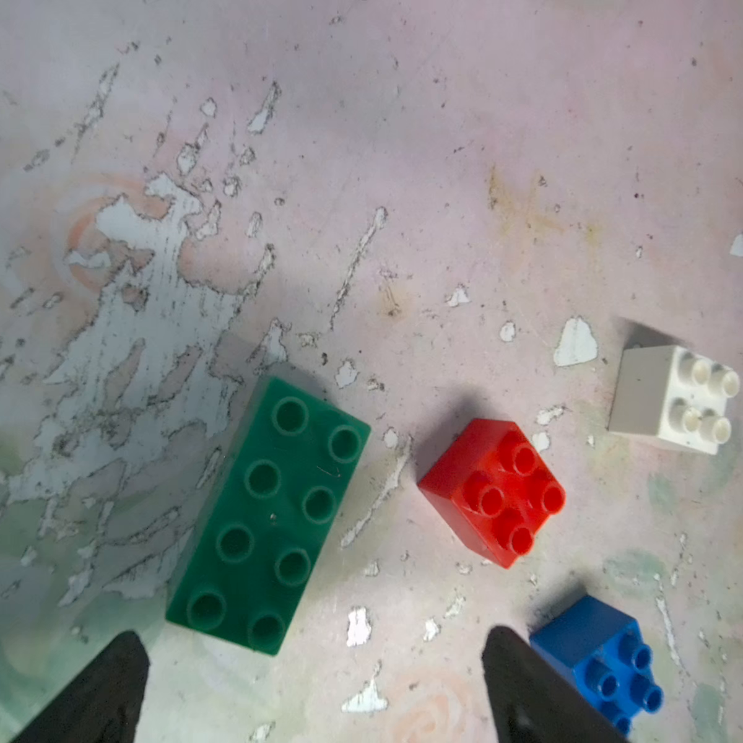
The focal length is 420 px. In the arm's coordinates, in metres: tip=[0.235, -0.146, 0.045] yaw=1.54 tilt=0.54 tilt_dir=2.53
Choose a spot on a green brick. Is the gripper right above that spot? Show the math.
Green brick: pixel (270, 514)
Going straight down, the gripper lands at: (296, 601)
Offset right in the image ≈ -0.008 m
Offset up in the image ≈ 0.022 m
Image right, in the arm's axes = (cos(yaw), sin(yaw)) = (cos(1.54), sin(1.54)) = (0.031, 1.000)
Image up, in the arm's axes = (-sin(yaw), cos(yaw)) = (-1.000, 0.031)
Move = offset right × image right + offset up × image up = -0.008 × (0.031, 1.000) + 0.022 × (-1.000, 0.031) = (-0.022, -0.007) m
Target = tip + move = (0.235, -0.146) + (-0.022, -0.007) = (0.213, -0.153) m
Length of the move = √((-0.022)² + (-0.007)²) = 0.023 m
Lined up (within 0.02 m)? 0.023 ≥ 0.02, so no
